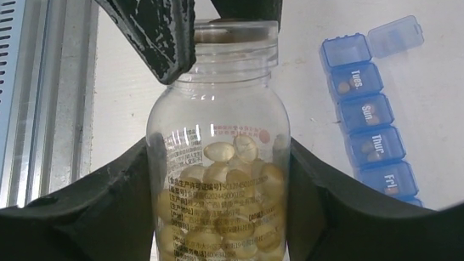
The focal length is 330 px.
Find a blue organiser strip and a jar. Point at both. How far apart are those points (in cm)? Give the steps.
Blue organiser strip: pixel (376, 150), depth ≈ 26.1 cm
Jar: pixel (219, 138), depth ≈ 10.0 cm
Offset across the image ≈ 12.6 cm
Depth offset = 26.1 - 10.0 = 16.1 cm
Straight-line distance = sqrt(offset across the image^2 + depth offset^2) = sqrt(12.6^2 + 16.1^2) = 20.4 cm
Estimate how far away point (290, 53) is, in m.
0.315
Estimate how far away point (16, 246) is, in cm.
5.1
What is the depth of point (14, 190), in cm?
30.5
